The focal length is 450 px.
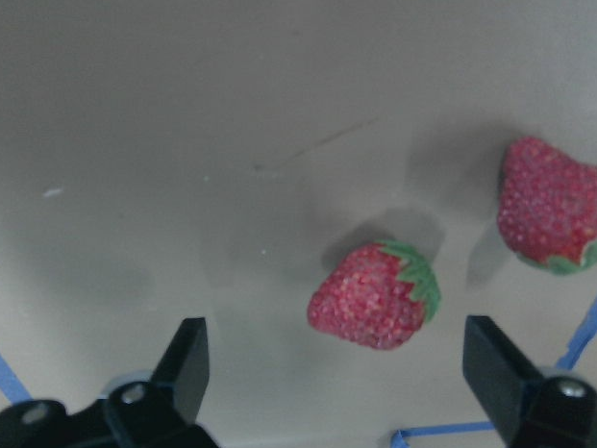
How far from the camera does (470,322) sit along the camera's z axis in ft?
0.460

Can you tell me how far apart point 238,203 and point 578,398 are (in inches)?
3.74

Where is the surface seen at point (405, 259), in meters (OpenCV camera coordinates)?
(0.031, 0.010, 0.130)

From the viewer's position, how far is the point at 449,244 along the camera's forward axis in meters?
0.147

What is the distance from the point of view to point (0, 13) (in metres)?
0.094

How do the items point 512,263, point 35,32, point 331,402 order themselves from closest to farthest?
point 35,32, point 512,263, point 331,402

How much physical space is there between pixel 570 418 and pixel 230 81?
104 millimetres

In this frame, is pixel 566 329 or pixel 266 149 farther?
pixel 566 329

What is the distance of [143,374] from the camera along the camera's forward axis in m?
0.181

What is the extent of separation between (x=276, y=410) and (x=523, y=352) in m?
0.112

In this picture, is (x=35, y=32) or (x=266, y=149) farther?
(x=266, y=149)

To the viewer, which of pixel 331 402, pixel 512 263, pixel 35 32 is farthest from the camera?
pixel 331 402

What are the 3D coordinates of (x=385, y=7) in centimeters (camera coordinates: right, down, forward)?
(1.9, -4.8, 9.9)

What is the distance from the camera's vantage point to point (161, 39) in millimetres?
100

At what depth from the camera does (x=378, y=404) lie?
0.210m

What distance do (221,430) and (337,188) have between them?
14.6cm

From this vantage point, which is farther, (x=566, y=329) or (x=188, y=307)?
(x=566, y=329)

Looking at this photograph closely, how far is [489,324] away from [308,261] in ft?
0.193

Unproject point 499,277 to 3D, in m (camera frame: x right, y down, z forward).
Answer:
(0.071, 0.019, 0.159)

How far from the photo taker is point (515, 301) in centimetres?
16.8

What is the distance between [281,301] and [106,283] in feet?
0.192

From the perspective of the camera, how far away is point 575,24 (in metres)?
0.104

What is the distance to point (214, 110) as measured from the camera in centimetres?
11.1
